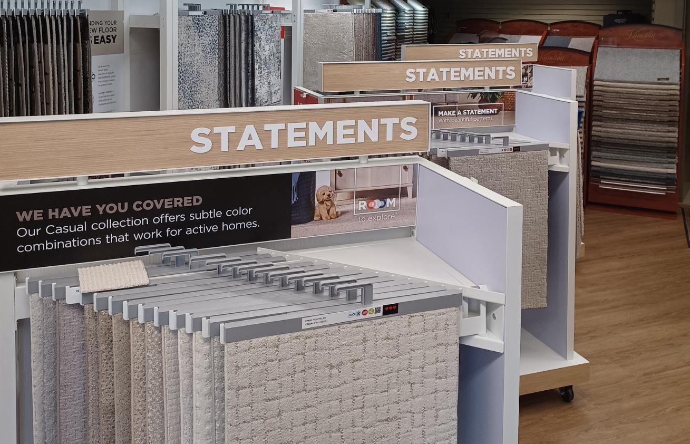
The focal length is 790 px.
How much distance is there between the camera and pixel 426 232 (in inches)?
94.3

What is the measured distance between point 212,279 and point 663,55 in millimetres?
5840

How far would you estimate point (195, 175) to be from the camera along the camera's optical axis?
2066 millimetres

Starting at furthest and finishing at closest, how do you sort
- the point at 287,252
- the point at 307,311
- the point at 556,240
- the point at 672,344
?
the point at 672,344, the point at 556,240, the point at 287,252, the point at 307,311

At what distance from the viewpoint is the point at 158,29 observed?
4624 mm

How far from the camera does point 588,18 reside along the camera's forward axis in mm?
9244

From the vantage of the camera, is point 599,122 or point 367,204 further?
point 599,122

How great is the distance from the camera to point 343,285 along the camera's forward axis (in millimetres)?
1825

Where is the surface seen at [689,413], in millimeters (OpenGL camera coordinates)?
(1543, -856, -3522)

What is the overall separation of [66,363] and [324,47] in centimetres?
442

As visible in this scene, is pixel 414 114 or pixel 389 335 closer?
pixel 389 335

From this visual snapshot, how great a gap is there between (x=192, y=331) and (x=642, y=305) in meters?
3.85

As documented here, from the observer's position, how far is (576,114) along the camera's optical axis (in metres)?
3.38

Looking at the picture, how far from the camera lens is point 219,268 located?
6.48 feet

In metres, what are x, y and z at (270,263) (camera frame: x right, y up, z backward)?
(-0.19, -0.11, -2.02)

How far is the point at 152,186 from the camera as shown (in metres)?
2.01

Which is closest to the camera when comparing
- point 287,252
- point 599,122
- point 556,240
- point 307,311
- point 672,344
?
point 307,311

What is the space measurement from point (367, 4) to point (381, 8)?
28cm

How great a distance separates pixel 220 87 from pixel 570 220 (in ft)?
7.19

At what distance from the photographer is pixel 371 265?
2.16 meters

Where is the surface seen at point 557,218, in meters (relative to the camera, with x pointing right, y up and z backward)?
(0.96, 0.02, -3.55)

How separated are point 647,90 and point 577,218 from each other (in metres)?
2.15

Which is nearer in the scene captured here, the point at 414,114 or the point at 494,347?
the point at 494,347
